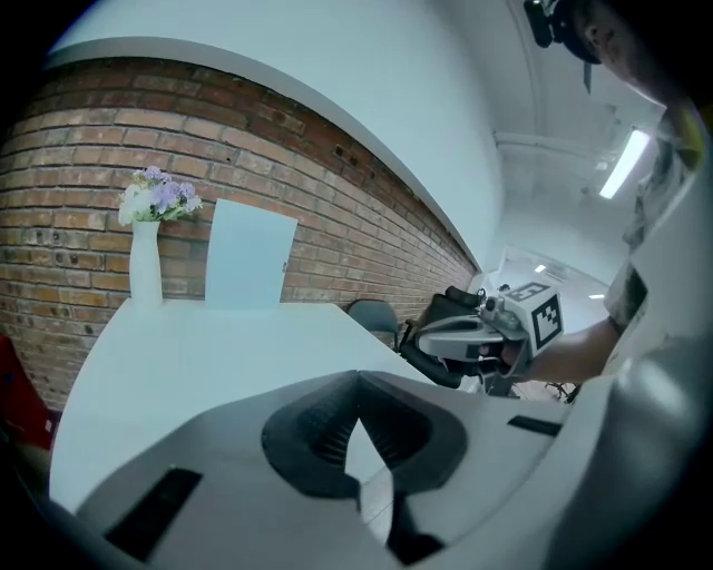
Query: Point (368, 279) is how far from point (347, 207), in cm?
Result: 41.2 cm
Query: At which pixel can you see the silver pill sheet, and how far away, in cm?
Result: no silver pill sheet in this image
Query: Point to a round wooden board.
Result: not found
